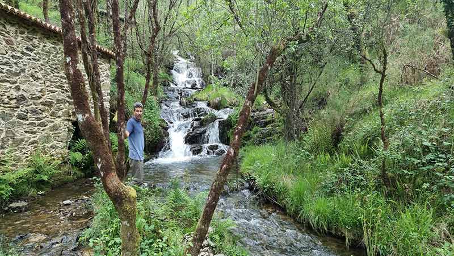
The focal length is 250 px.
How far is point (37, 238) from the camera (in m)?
4.102
